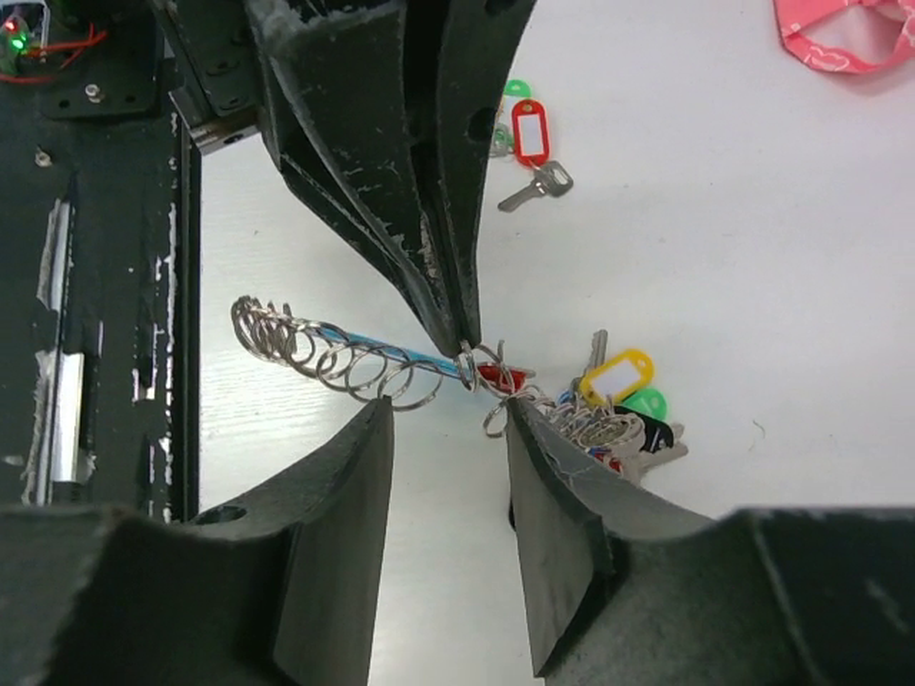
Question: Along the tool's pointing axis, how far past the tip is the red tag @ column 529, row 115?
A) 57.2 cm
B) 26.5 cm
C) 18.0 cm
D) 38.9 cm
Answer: B

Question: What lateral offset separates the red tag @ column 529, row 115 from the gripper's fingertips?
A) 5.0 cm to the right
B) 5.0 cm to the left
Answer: A

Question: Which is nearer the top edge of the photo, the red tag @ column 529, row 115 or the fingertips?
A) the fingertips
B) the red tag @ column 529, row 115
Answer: B

